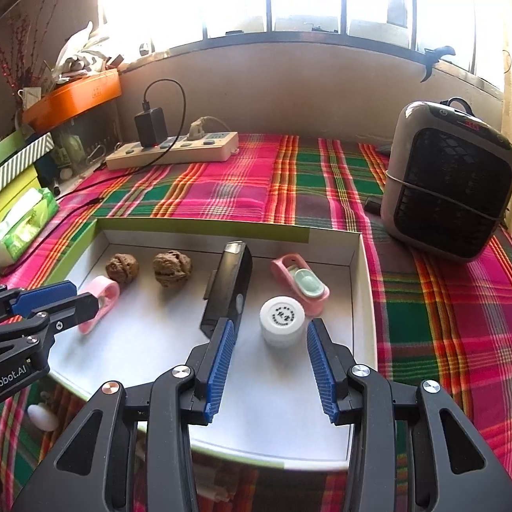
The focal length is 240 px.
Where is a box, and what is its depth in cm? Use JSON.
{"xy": [270, 420], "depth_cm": 11.5}
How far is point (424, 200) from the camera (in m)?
0.163
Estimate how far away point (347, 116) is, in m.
0.389
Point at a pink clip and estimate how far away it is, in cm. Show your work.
Pixel: (312, 303)
Edge pixels: (291, 292), (313, 273)
Apparent span = √((313 - 291)² + (292 - 273)²) = 29 px
Real span ≈ 1.9 cm
Depth = focal length · real span / apparent span = 240 · 1.9 / 29 = 15.7 cm
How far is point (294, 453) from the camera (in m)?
0.101
